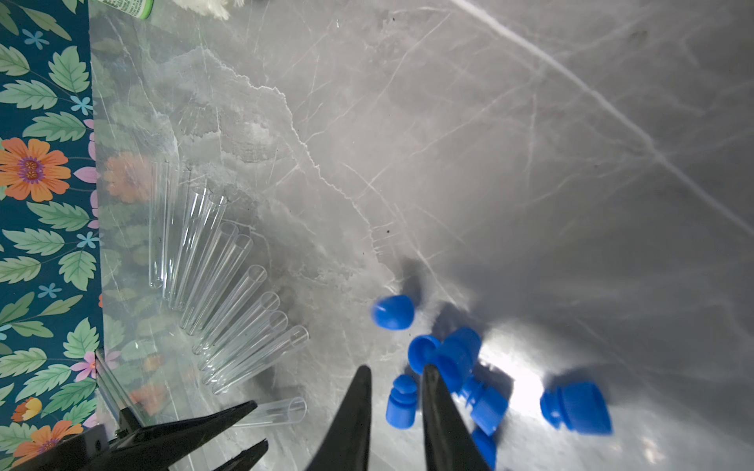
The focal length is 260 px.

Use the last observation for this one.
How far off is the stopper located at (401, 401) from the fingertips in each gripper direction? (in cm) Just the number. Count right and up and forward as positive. +0.6, -4.8, +2.3
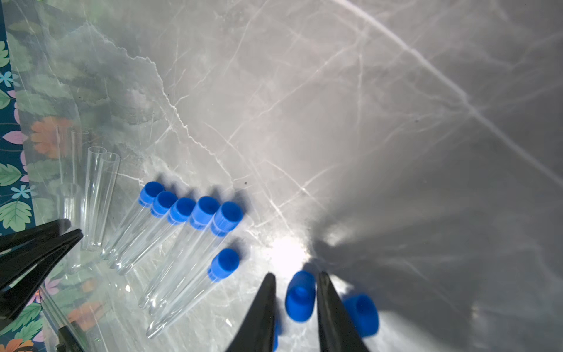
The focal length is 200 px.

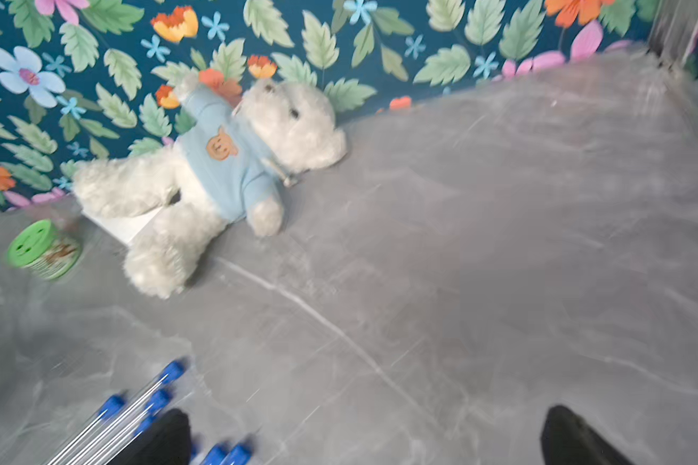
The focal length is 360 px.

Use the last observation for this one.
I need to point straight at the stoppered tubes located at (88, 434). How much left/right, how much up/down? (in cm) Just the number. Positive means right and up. -27.0, -24.8
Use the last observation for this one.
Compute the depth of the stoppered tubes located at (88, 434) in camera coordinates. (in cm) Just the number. 35.7
